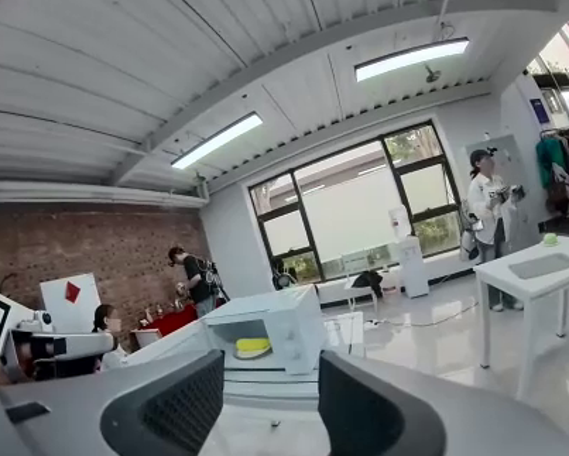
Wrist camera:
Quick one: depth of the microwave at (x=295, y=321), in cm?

63.2 cm

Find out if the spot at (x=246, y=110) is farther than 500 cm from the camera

No

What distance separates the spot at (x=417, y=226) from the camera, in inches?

129.5 in

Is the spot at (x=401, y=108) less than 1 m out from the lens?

No

